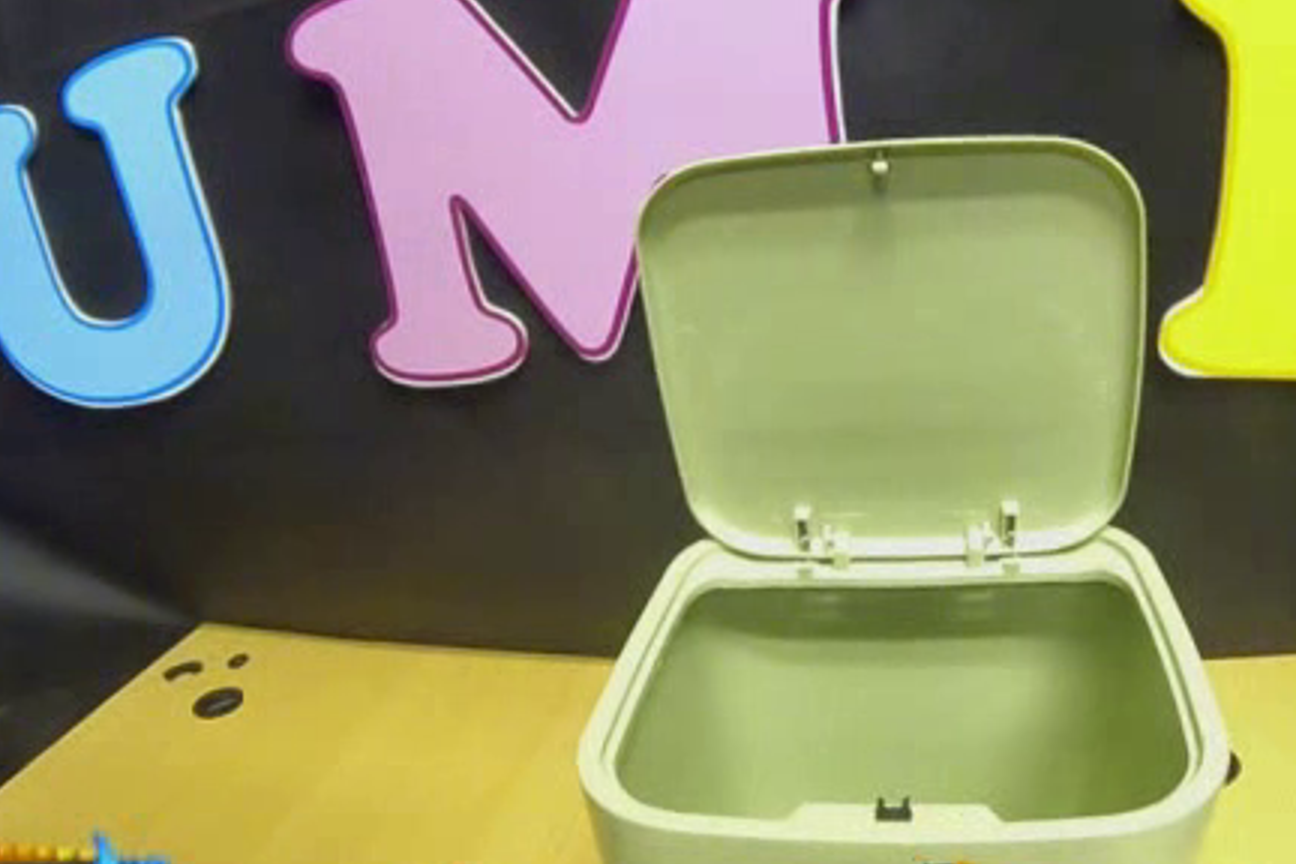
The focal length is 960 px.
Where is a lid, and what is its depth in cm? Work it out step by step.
Location: (880, 283)
Edge pixels: (654, 355), (1140, 342)
Apparent size = √((1140 - 654)² + (355 - 342)²) = 486 px
True size ≈ 18.6 cm
Depth = focal length × true size / apparent size = 960 × 18.6 / 486 = 36.7 cm
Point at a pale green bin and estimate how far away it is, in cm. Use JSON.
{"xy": [907, 682], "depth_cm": 43.2}
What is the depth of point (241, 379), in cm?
66.8
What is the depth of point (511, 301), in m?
0.578
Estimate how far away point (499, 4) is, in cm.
46.7
